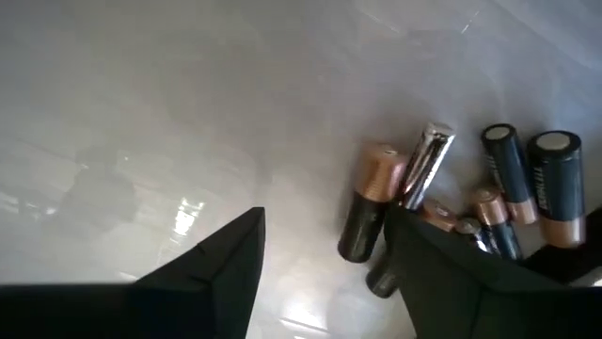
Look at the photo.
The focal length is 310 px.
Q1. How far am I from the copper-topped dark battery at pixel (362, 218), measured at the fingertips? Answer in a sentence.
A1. Measured at the fingertips, my distance to the copper-topped dark battery at pixel (362, 218) is 1.3 cm.

